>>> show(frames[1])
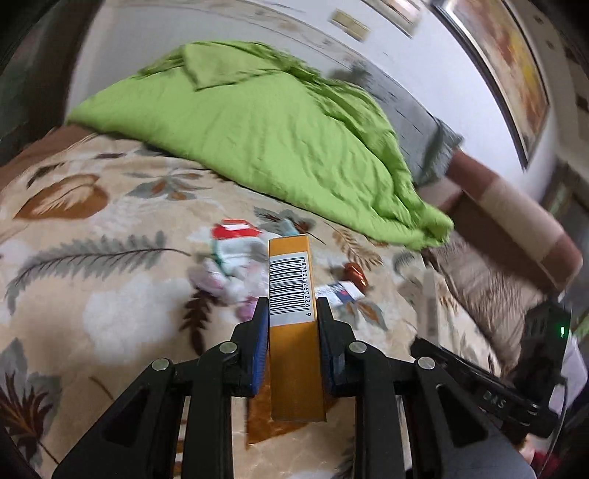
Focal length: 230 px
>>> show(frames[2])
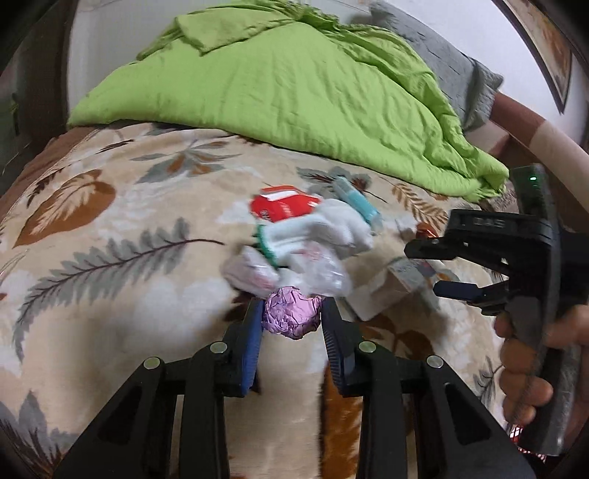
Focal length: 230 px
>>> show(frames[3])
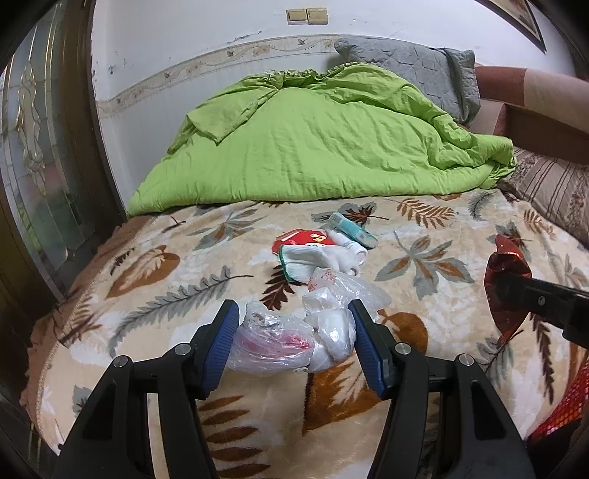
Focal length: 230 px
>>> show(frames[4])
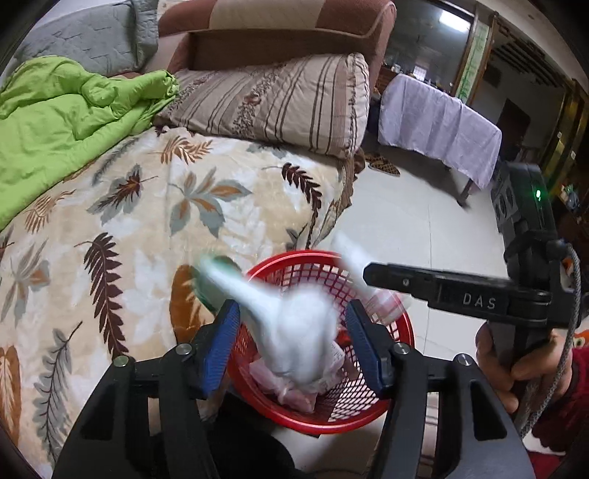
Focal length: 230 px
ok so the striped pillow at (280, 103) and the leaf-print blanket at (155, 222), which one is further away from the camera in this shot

the striped pillow

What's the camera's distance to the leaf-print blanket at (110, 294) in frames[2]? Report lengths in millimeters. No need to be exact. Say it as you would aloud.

one hundred thirty-six millimetres

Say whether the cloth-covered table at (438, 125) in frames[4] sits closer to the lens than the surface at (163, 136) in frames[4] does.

nope

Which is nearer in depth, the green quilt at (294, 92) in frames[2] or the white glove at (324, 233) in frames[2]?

the white glove

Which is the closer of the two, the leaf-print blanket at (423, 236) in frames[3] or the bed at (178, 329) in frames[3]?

the bed

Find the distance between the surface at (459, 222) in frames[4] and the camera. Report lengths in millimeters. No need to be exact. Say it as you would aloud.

one thousand three hundred four millimetres

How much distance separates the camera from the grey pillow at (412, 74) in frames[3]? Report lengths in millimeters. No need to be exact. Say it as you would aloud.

six hundred ten millimetres

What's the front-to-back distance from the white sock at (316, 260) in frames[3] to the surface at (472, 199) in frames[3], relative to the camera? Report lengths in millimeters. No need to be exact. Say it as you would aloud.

two hundred six millimetres

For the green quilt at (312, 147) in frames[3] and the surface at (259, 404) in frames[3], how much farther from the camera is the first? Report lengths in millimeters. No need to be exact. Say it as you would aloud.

four hundred three millimetres

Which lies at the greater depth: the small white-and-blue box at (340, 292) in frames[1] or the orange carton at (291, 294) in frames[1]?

the small white-and-blue box

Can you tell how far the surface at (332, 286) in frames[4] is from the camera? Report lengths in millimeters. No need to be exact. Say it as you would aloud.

three hundred one millimetres

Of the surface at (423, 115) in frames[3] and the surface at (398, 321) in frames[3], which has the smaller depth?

the surface at (398, 321) in frames[3]

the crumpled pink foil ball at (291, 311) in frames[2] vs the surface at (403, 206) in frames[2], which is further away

the surface at (403, 206) in frames[2]

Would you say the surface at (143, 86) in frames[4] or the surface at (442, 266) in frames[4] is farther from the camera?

the surface at (442, 266) in frames[4]

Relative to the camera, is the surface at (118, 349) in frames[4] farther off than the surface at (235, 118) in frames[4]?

nope

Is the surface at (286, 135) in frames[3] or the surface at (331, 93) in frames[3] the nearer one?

the surface at (286, 135) in frames[3]

